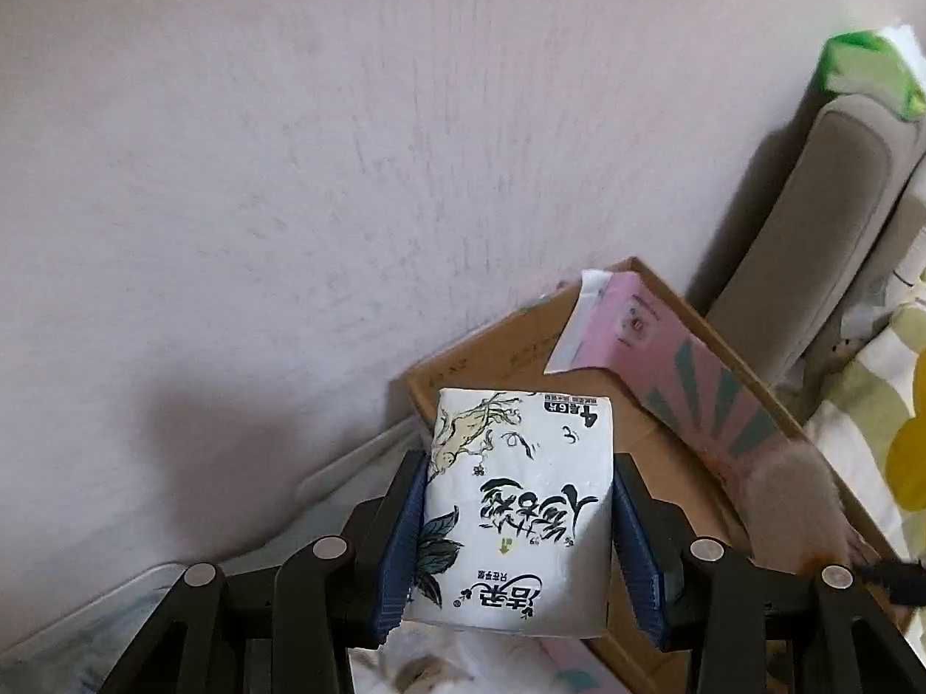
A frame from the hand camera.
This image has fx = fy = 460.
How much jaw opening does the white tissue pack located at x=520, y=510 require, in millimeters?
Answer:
45 mm
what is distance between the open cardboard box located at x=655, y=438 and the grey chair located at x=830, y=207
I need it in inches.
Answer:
10.5 in
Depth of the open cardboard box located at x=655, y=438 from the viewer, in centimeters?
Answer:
33.3 cm
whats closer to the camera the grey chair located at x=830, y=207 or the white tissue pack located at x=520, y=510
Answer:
the white tissue pack
